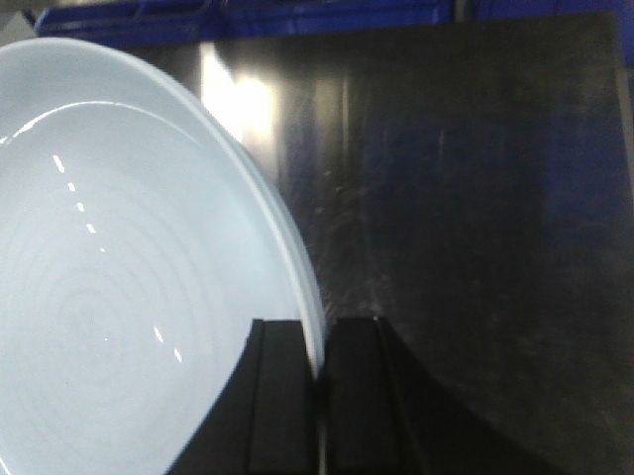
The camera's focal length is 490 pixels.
Of the point at [74, 228] and the point at [152, 93], the camera is farther from the point at [74, 228].
The point at [494, 162] has a depth from the camera of 38 cm.
The distance from the camera to the point at [162, 273] comes out to 15 cm.
From the viewpoint of this photo, the point at [359, 311] is 34 cm away.
The distance between the lens and the point at [117, 176] is 15 cm.
Between the point at [359, 311] and the point at [162, 273], the distance is 21 cm.
